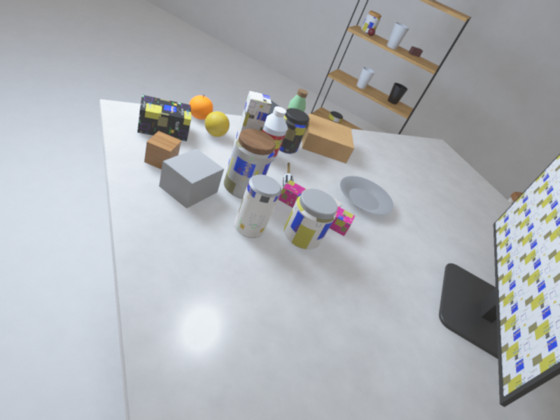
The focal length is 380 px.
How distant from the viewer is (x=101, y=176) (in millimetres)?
1710

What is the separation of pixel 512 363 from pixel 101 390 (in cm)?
102.9

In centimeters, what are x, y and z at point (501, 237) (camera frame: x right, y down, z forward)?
(54.2, 6.8, 93.4)

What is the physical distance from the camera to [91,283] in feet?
4.30

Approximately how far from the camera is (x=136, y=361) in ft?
1.76

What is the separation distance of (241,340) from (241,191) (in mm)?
351

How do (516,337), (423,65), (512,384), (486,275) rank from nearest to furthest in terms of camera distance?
1. (512,384)
2. (516,337)
3. (486,275)
4. (423,65)

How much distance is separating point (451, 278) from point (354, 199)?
0.31 metres

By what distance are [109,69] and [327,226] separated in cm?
224.2

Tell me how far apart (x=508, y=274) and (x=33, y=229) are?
1.50 meters

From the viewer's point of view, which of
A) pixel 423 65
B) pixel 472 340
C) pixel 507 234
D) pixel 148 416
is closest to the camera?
pixel 148 416

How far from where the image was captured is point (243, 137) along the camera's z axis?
0.80 meters

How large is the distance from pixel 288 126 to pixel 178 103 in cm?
29.3

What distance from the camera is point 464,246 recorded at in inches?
40.86

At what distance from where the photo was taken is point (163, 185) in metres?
0.81

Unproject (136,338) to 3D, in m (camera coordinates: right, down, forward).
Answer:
(-0.211, 0.188, 0.559)

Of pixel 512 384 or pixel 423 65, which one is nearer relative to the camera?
pixel 512 384

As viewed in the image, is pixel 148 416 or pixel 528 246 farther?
pixel 528 246

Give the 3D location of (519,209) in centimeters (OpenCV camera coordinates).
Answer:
(58.1, -0.1, 92.5)

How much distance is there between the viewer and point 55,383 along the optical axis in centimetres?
105.4

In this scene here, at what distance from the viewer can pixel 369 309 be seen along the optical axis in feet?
2.47

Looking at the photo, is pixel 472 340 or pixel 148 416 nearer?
pixel 148 416

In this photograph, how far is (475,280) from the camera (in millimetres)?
923
